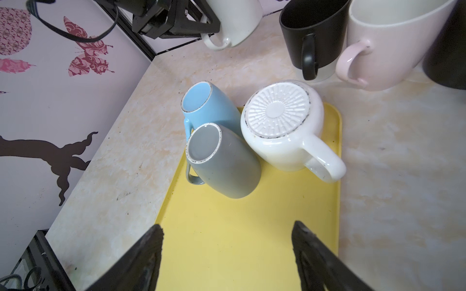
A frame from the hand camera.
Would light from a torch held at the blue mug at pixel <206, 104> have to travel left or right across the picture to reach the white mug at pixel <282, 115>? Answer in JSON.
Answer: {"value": "right"}
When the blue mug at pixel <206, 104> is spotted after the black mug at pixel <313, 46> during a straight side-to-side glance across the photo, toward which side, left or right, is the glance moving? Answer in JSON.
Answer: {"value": "left"}
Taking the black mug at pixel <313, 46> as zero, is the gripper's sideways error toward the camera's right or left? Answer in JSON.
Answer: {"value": "left"}
